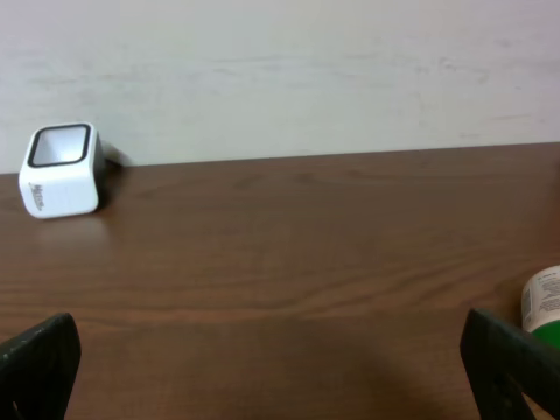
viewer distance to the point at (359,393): 10in.
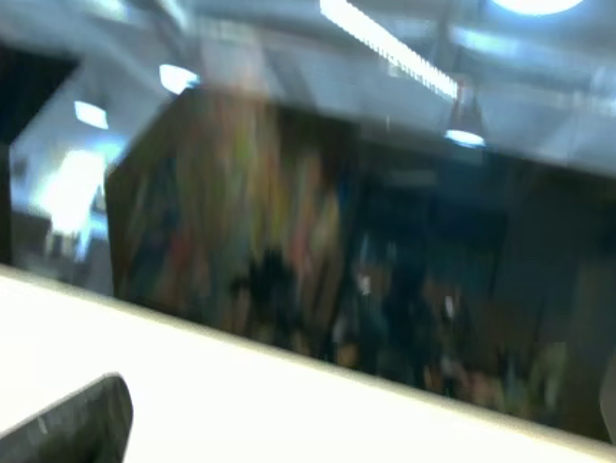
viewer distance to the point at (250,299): 33in.
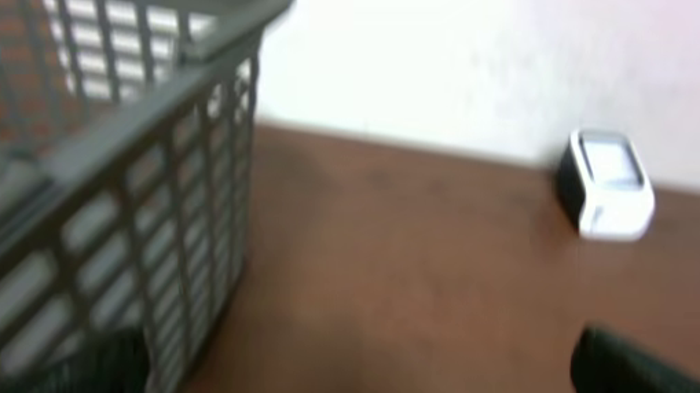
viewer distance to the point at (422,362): 16in.
